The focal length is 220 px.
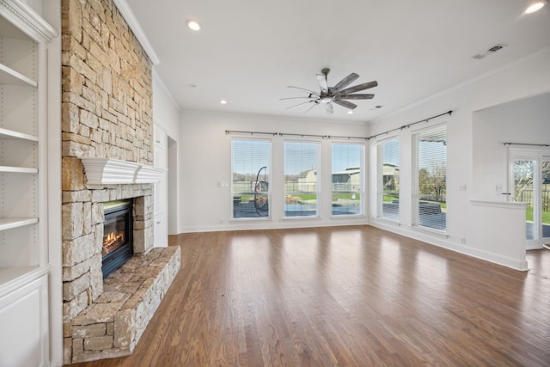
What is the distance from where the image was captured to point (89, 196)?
1778mm

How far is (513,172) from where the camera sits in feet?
13.8

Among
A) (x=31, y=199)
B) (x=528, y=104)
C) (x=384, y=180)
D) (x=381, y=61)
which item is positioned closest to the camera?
(x=31, y=199)

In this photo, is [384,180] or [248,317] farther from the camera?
[384,180]

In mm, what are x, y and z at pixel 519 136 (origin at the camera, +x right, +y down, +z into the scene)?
(4695, -908, 4191)

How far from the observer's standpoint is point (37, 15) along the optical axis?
1385mm

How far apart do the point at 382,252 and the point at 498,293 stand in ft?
5.43

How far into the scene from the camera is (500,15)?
2.35 meters

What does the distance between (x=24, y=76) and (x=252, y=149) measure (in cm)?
473

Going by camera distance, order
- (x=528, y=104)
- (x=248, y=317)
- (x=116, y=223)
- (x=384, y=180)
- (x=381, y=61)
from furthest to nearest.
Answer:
(x=384, y=180) > (x=528, y=104) > (x=381, y=61) > (x=116, y=223) > (x=248, y=317)

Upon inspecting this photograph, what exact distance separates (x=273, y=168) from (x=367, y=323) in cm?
448

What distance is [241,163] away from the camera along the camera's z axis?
597 cm

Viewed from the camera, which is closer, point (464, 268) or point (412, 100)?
point (464, 268)

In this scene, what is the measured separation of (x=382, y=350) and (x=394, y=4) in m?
3.20

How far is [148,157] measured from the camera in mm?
3025

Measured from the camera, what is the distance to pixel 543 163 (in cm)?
450

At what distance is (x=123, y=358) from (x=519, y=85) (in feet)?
19.0

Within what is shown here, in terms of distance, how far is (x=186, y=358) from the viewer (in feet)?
5.36

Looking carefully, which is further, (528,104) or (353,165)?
(353,165)

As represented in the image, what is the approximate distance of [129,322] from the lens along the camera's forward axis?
1.66 m

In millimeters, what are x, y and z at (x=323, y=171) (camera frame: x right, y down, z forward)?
(1437, -356, 6457)

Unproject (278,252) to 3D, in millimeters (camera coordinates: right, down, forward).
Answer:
(57, 1292, 4102)

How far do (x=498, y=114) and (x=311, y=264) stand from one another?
14.6 feet
